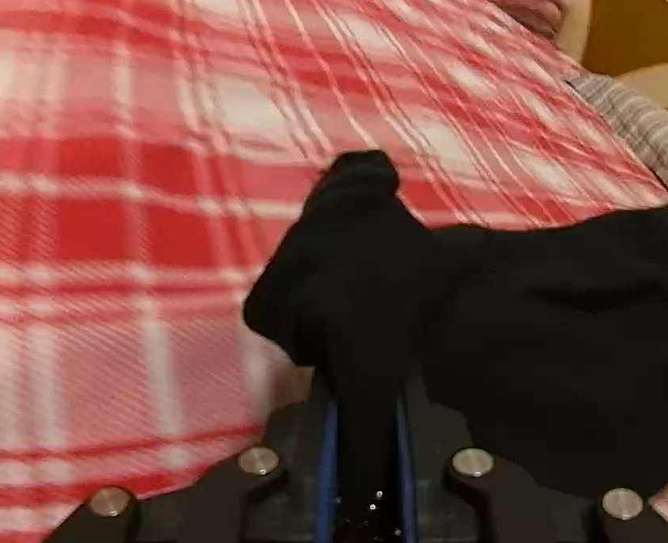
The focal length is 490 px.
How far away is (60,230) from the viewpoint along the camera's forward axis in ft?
0.549

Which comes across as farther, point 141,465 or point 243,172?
point 243,172

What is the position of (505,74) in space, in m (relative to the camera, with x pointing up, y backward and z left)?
(0.293, -0.655, -0.255)

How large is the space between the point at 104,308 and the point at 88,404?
3.6 cm

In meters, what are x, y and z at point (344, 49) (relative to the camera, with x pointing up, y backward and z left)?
(0.199, -0.406, -0.007)

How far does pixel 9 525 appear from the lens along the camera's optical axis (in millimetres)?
101

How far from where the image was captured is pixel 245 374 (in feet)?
0.576

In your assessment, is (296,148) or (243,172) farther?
(296,148)

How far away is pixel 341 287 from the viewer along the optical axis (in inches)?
4.86

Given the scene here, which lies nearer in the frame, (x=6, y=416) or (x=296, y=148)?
(x=6, y=416)

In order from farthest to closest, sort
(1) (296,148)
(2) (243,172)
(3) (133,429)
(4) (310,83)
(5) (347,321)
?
(4) (310,83) → (1) (296,148) → (2) (243,172) → (3) (133,429) → (5) (347,321)

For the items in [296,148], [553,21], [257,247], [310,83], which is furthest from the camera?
[553,21]

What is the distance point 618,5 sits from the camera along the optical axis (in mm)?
1091

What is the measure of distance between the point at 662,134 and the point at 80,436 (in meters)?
1.035

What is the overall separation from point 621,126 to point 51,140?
987mm

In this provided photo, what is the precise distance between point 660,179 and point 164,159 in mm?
921

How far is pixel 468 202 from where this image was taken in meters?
0.329

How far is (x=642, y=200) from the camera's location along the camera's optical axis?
60.4cm

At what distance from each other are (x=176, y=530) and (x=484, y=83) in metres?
0.602

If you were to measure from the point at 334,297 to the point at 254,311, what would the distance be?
0.036m

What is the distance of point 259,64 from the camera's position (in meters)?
0.320

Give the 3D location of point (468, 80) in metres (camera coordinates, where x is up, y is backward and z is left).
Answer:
(0.225, -0.528, -0.157)

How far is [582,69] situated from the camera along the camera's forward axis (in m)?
1.167
